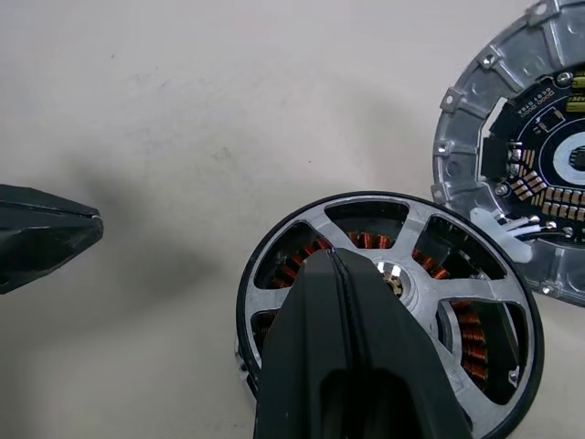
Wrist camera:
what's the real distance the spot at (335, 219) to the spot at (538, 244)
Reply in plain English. roughly 6.6 centimetres
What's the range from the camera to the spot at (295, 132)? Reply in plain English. Maybe 21.0 centimetres.
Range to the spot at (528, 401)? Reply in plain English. It's 9.1 centimetres away.
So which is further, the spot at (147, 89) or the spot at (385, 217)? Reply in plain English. The spot at (147, 89) is more distant.
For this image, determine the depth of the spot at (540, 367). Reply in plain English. Close to 9.7 centimetres.
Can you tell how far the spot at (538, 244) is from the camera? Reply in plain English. Estimated at 11.6 centimetres.
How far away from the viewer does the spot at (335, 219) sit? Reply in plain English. Around 12.0 centimetres.
